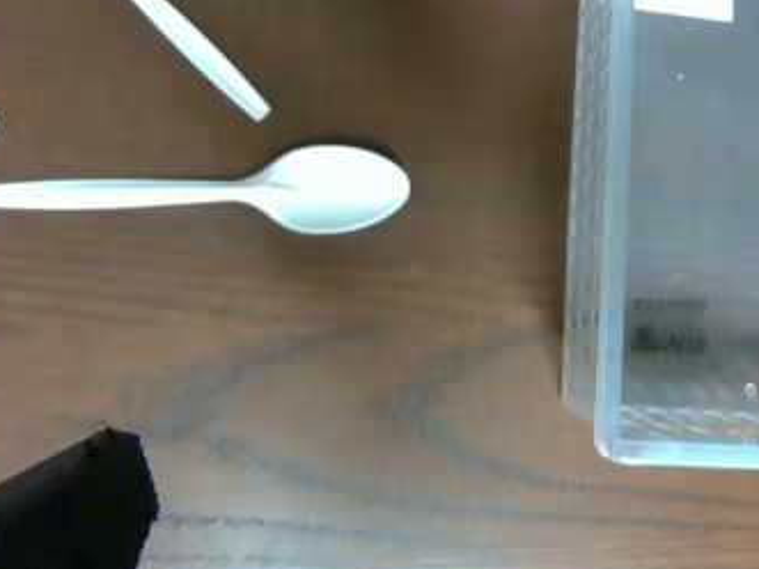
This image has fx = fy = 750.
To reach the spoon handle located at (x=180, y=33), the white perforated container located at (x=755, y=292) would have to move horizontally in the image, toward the left.
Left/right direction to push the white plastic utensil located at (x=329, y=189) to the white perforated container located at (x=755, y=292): right.
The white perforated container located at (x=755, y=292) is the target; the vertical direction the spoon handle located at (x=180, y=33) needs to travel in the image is down.
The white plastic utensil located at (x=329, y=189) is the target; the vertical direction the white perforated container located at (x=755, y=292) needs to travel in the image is up.
